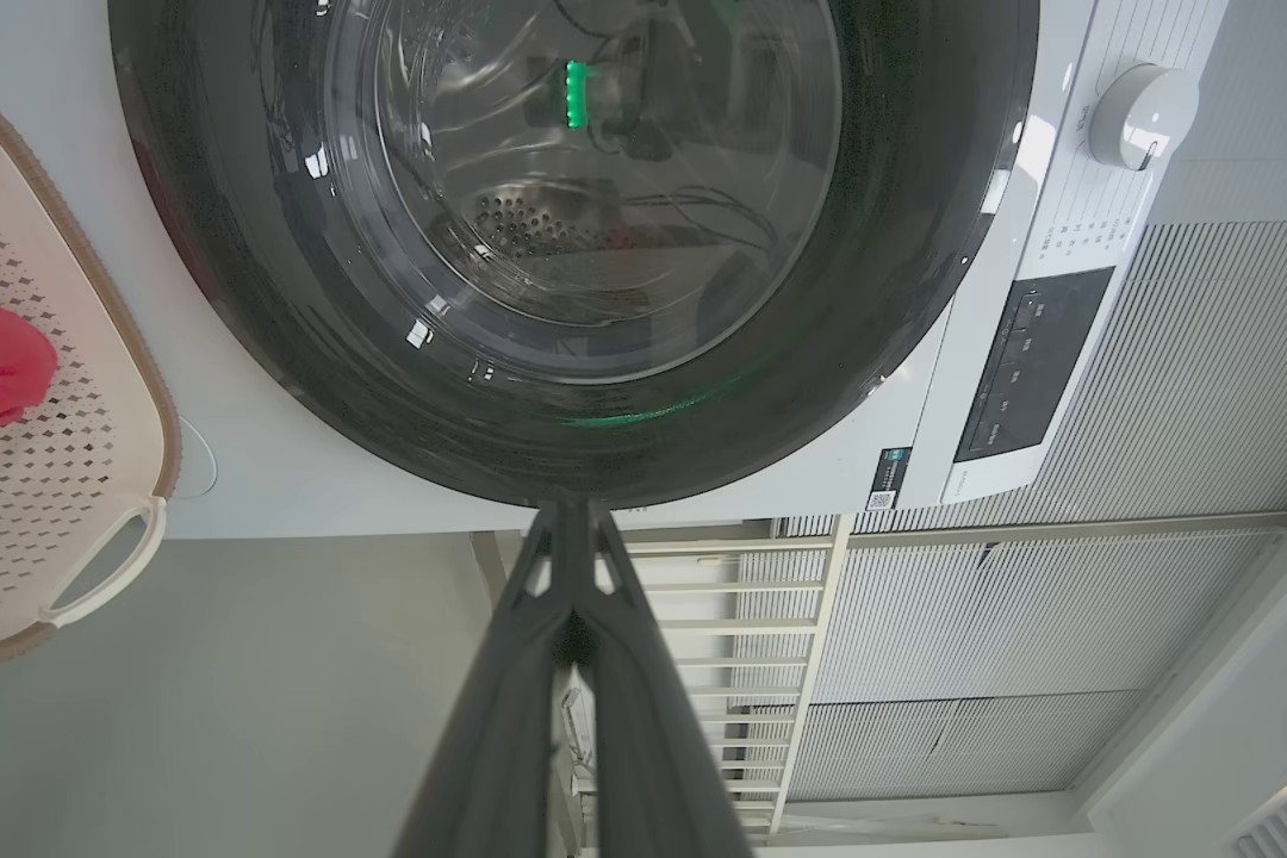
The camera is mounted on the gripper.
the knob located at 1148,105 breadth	2.2 inches
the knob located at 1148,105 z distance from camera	12.8 inches
